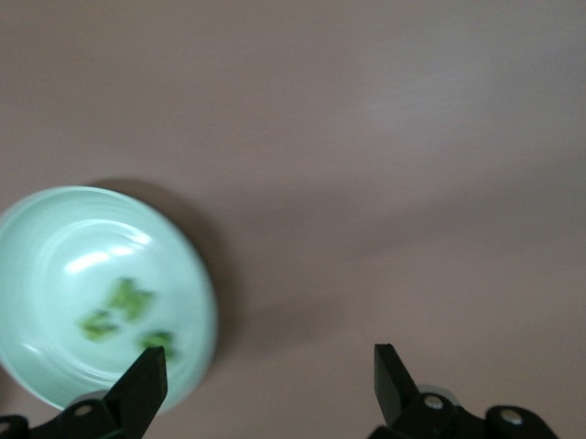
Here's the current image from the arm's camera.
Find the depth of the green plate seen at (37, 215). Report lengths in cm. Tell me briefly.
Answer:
Depth: 28.5 cm.
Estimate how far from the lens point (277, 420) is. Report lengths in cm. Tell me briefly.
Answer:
Approximately 31.4 cm.
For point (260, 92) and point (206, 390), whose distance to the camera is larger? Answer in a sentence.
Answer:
That would be point (206, 390).
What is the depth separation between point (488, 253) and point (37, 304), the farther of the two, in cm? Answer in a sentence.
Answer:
Point (37, 304) is farther by 4.1 cm.
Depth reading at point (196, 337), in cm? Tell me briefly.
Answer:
Estimated at 29.5 cm.
